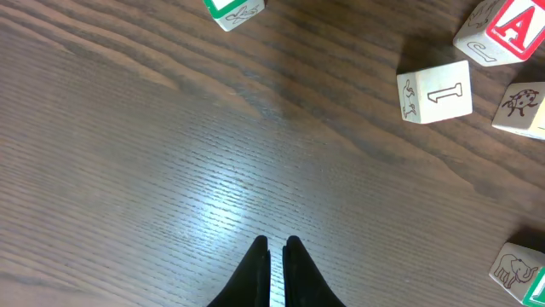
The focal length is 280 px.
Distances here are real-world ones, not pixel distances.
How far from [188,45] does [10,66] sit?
0.411 ft

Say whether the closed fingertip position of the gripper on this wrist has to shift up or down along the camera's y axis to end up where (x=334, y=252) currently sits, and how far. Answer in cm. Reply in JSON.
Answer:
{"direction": "down", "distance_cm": 4.2}

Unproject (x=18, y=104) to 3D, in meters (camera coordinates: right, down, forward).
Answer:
(-0.181, -0.035, 0.194)

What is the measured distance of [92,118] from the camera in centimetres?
19.4

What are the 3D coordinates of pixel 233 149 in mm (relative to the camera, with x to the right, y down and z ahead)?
(-29, -3, 196)

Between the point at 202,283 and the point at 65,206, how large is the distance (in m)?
0.120

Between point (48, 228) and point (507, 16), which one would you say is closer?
point (507, 16)

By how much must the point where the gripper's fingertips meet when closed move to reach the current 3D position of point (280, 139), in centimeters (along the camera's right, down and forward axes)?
(0.5, -4.4, 9.8)

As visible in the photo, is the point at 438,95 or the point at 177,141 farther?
the point at 177,141

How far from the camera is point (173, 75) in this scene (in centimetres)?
18.6

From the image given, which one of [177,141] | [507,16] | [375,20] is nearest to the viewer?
[507,16]

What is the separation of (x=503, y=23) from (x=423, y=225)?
13.6 centimetres

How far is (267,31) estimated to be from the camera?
17.8 centimetres

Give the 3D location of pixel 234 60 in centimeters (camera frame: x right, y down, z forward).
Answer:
(-2.7, -6.1, 18.3)

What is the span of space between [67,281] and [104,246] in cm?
4.8

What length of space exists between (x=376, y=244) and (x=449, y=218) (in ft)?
0.182

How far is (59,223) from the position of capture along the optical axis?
213 mm

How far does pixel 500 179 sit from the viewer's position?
19.4 centimetres

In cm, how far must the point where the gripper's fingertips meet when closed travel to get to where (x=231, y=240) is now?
12.4

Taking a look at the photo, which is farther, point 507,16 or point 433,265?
point 433,265

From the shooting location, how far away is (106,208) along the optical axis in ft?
0.684

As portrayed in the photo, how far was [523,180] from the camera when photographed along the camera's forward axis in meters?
0.194

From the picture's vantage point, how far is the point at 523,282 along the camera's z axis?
0.600 feet

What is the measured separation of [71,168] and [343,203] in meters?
0.202

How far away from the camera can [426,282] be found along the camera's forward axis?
214mm

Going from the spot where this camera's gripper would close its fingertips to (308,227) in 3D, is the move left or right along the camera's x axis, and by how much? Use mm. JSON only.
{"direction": "right", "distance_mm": 26}

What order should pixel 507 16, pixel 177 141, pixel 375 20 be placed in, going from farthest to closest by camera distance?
pixel 177 141 > pixel 375 20 > pixel 507 16
